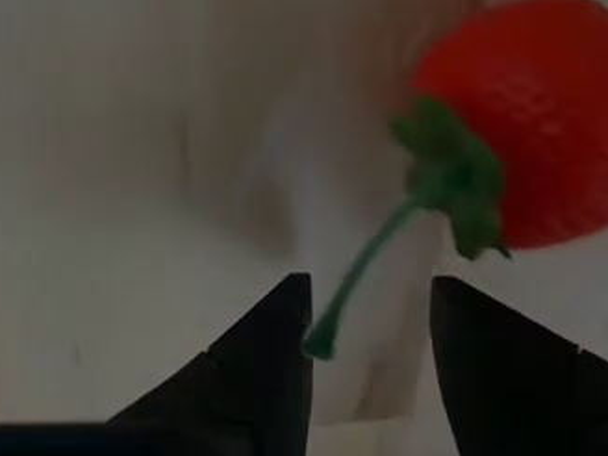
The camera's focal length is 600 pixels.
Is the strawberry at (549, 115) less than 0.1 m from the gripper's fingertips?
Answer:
yes
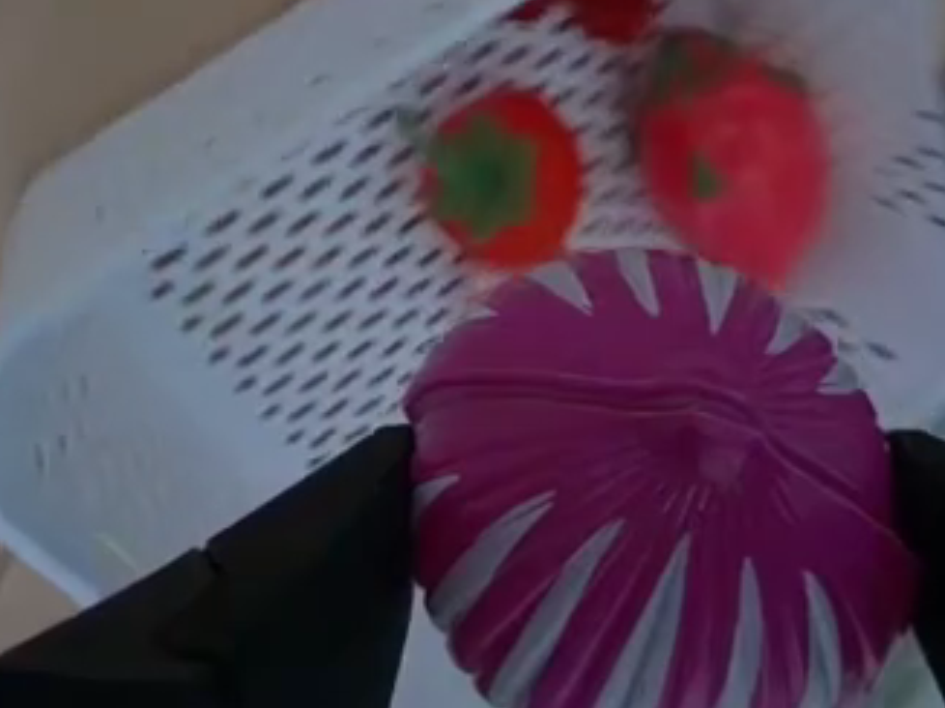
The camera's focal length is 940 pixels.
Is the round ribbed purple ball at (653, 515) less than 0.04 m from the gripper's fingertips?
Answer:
yes
